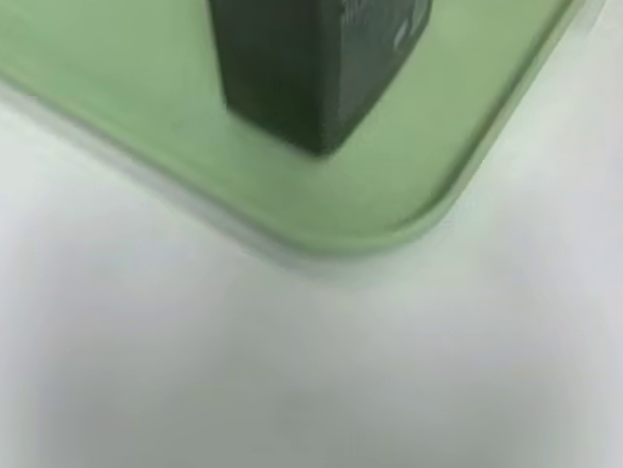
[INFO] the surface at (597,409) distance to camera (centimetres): 23.3
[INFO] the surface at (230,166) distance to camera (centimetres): 26.2
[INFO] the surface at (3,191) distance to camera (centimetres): 26.0
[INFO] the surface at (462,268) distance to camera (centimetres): 24.9
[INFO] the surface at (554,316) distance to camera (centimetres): 24.3
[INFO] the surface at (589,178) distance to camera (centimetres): 26.2
